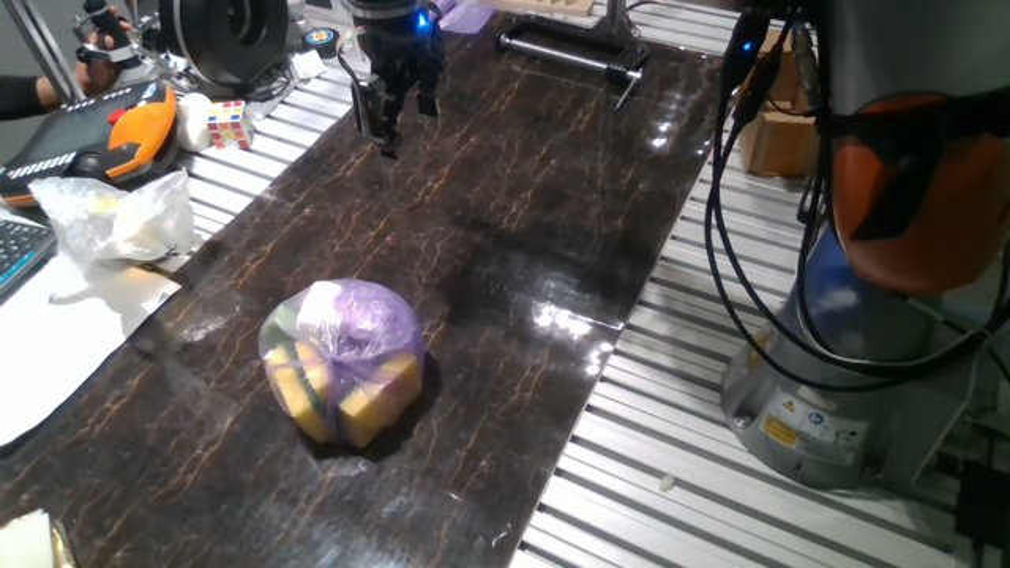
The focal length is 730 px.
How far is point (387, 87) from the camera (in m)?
0.75
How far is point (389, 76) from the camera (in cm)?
74.0
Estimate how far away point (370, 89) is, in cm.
71.9
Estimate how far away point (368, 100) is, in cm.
72.6
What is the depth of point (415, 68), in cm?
78.1
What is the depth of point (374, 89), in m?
0.72
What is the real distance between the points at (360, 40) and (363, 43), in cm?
0.6
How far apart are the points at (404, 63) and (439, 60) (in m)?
0.07
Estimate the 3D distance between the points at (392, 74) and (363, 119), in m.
0.05
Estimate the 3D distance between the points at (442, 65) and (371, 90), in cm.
13.9
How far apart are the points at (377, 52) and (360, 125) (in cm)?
7.7
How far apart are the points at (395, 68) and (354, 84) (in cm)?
4.8
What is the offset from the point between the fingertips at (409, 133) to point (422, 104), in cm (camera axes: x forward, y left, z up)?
2.1, -1.2, 3.8
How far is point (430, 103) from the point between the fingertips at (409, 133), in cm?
4.6
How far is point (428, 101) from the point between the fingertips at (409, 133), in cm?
4.6
